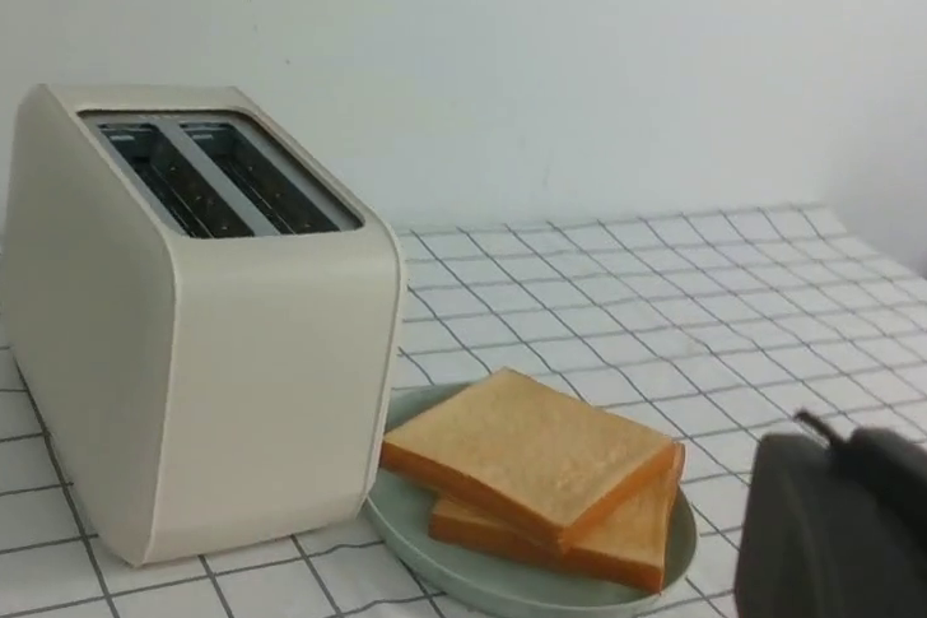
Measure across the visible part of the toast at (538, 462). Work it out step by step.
Real span ≈ 11.5 cm
Opposite edges: (422, 413), (625, 499)
Apparent span = √((625 - 422)² + (499 - 413)²) = 220 px
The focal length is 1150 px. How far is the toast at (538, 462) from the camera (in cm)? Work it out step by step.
Depth = focal length × real span / apparent span = 1150 × 11.5 / 220 = 60.1 cm
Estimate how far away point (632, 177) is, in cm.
102.4
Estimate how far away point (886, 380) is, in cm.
84.5
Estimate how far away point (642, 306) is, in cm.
87.3
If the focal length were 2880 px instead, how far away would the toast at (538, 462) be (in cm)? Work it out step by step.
Depth = focal length × real span / apparent span = 2880 × 11.5 / 220 = 150.5 cm
